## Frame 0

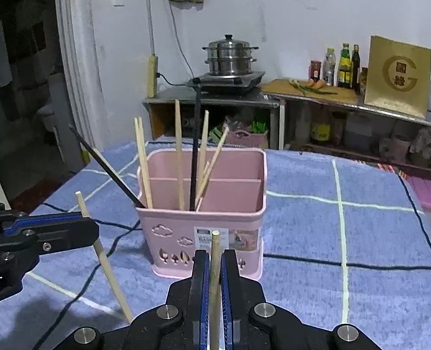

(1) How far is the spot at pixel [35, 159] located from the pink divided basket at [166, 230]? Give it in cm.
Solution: About 307.0 centimetres.
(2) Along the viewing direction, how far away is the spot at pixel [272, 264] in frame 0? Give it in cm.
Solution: About 34.0 centimetres.
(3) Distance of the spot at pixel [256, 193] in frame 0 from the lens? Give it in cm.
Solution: About 30.8 centimetres.
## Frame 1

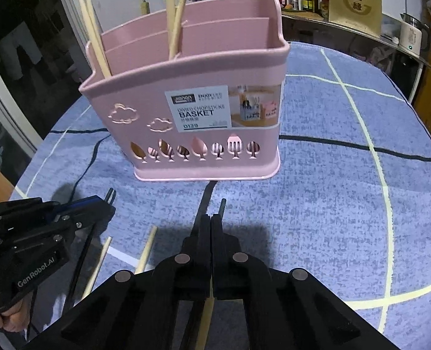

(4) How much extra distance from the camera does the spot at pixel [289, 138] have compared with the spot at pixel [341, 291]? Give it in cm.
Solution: About 9.0 centimetres.
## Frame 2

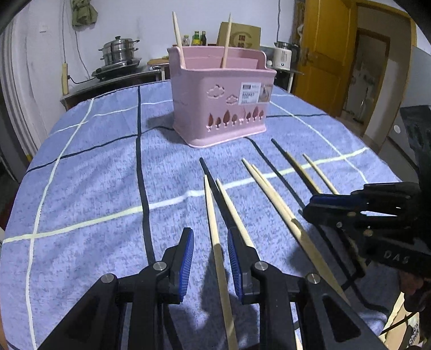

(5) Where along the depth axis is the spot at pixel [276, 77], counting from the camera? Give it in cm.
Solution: About 147.8 centimetres.
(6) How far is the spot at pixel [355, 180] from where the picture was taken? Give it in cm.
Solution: About 21.5 centimetres.
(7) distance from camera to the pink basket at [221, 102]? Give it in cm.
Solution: About 21.6 centimetres.
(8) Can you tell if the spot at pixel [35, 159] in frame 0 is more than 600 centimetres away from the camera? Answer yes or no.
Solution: No.
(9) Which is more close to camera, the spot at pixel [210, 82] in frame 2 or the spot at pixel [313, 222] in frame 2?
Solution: The spot at pixel [313, 222] in frame 2.
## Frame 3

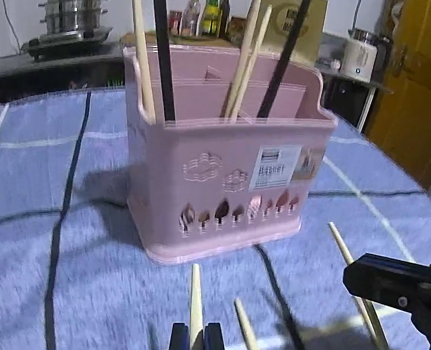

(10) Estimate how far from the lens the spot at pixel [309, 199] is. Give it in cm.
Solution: About 31.6 centimetres.
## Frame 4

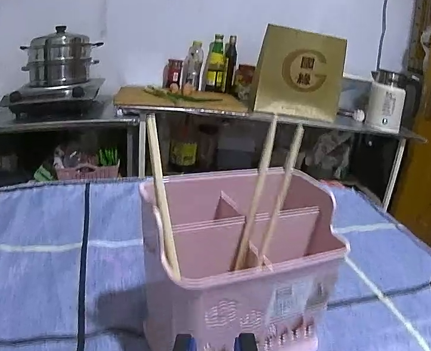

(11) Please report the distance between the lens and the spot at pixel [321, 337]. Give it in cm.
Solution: About 31.4 centimetres.
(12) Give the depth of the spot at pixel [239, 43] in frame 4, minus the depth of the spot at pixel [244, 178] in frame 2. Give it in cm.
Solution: 136.0 centimetres.
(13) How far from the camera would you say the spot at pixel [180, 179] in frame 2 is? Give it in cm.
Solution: About 19.4 centimetres.
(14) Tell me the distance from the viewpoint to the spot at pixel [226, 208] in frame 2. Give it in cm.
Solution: About 17.0 centimetres.
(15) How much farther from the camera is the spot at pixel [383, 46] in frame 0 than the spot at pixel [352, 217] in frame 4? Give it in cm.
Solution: 26.7 centimetres.
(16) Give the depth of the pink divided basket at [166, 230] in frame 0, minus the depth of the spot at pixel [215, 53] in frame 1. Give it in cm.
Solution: 21.1 centimetres.
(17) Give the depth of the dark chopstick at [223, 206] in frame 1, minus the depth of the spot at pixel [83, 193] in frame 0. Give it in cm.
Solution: -38.0 centimetres.
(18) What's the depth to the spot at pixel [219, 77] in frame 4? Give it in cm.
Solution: About 154.7 centimetres.
